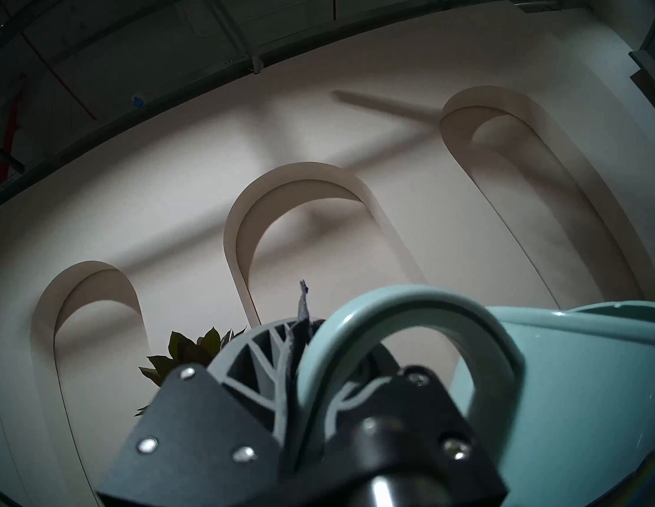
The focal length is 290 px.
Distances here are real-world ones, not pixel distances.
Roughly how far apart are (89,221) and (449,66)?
2.46 meters

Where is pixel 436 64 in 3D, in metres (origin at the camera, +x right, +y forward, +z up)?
(0.727, 1.715, 1.225)

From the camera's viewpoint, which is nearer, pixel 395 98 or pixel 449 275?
pixel 449 275

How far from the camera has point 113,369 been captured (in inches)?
55.26

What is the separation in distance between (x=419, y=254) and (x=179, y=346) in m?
1.06

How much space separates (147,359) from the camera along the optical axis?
141.6 centimetres

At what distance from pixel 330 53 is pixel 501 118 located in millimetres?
1239

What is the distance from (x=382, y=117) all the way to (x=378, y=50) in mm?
618

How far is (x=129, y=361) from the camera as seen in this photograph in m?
1.42

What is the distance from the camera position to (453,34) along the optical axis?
182.0cm

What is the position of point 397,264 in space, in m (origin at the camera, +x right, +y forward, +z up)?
(0.370, 1.524, -0.063)

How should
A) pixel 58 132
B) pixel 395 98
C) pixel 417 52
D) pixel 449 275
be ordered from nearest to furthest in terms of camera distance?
pixel 449 275, pixel 395 98, pixel 417 52, pixel 58 132

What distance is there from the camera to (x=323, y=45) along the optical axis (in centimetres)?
184.6

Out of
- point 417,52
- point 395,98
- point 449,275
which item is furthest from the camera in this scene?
point 417,52

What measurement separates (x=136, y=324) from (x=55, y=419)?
0.76 meters

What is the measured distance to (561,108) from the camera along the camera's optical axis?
157.7cm

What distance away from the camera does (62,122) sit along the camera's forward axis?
3046 millimetres

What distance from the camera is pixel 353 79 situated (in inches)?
66.83

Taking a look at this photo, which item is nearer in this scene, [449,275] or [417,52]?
[449,275]

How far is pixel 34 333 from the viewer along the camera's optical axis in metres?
1.32

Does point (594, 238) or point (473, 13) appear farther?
point (473, 13)

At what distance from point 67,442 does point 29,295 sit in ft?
2.95

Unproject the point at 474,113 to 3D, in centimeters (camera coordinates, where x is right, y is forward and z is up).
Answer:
(99.7, 180.9, 93.2)
